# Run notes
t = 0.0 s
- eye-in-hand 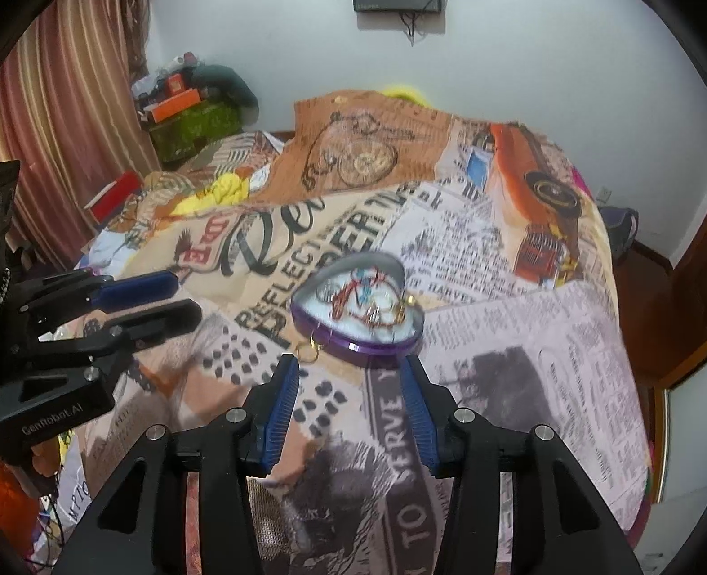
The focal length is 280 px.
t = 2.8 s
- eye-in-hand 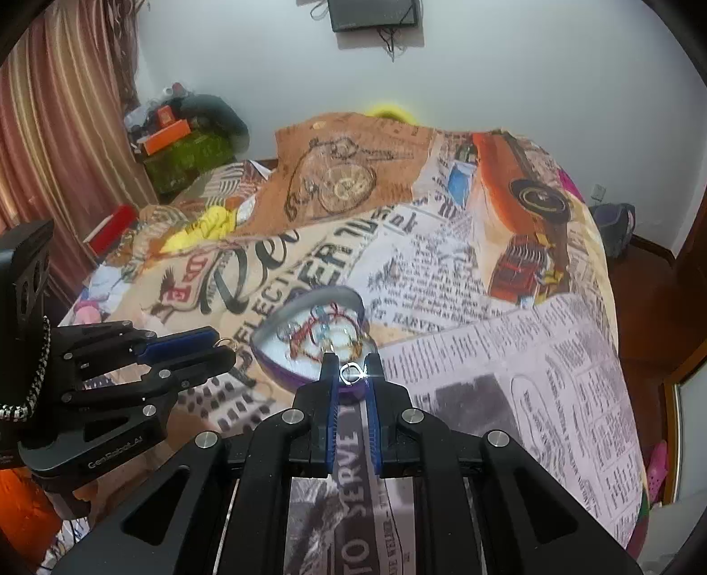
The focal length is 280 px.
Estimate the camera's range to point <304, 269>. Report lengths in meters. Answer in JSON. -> {"answer_m": 0.303}
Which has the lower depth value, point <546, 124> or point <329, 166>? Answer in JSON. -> {"answer": "point <329, 166>"}
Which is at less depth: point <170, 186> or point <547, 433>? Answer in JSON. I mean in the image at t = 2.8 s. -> {"answer": "point <547, 433>"}
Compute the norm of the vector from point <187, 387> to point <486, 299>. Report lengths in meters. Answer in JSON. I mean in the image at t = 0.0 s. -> {"answer_m": 0.266}
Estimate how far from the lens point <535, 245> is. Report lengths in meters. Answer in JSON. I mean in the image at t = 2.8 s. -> {"answer_m": 0.398}
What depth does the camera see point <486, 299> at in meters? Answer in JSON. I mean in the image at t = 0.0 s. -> {"answer_m": 0.242}
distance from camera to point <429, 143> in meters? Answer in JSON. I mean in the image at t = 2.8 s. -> {"answer_m": 0.643}
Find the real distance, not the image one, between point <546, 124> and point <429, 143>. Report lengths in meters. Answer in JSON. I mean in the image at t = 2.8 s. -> {"answer_m": 0.902}
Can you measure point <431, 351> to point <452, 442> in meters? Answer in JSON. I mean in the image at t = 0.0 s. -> {"answer_m": 0.145}
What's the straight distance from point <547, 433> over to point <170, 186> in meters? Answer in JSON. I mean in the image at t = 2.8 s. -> {"answer_m": 1.899}
